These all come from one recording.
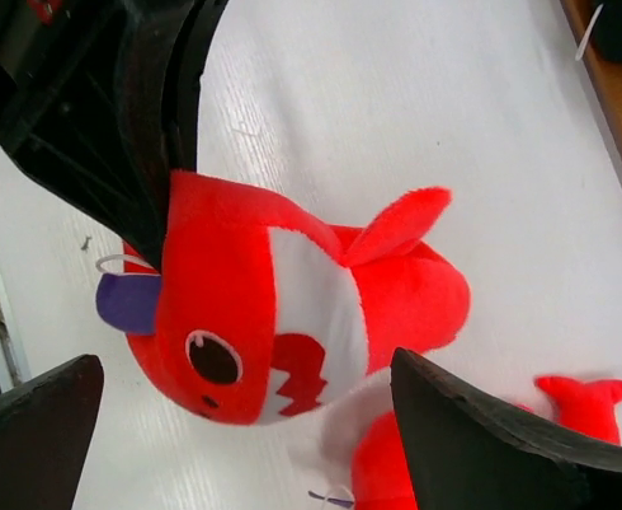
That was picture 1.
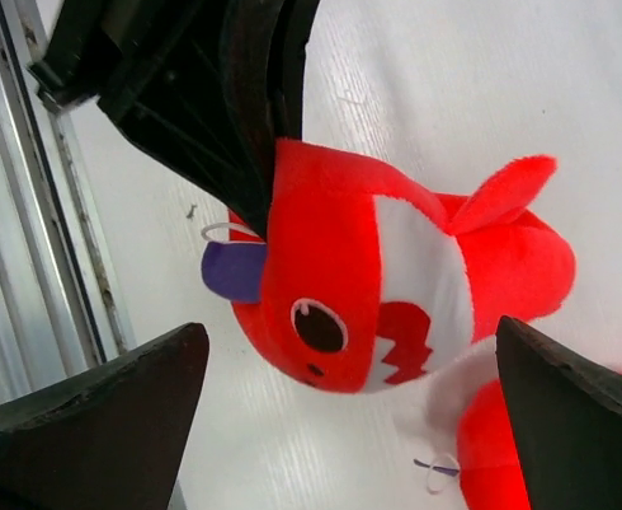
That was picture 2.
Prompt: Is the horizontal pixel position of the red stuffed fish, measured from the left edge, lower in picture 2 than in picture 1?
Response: no

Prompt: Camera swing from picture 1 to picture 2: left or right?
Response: left

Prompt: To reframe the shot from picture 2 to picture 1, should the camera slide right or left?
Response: right

